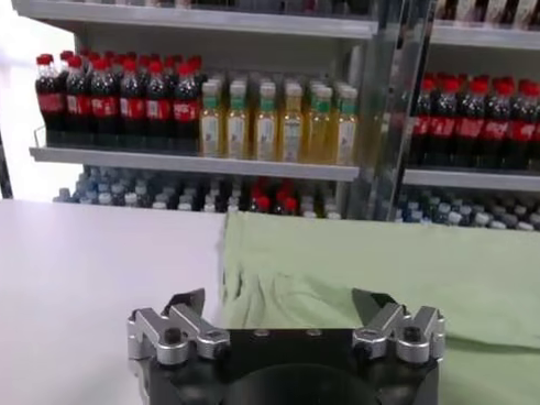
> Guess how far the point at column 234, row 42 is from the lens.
119.0 cm
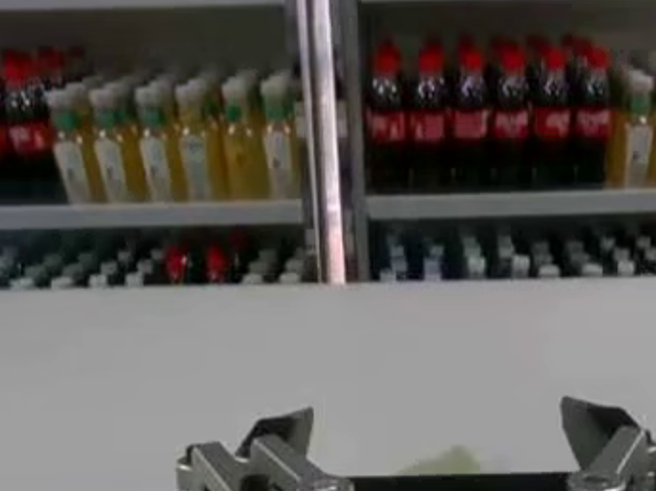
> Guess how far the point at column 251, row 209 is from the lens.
113.6 cm
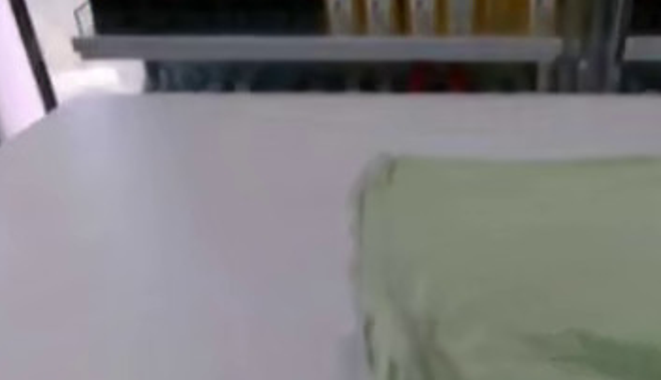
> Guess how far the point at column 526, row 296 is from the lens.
34.6 cm
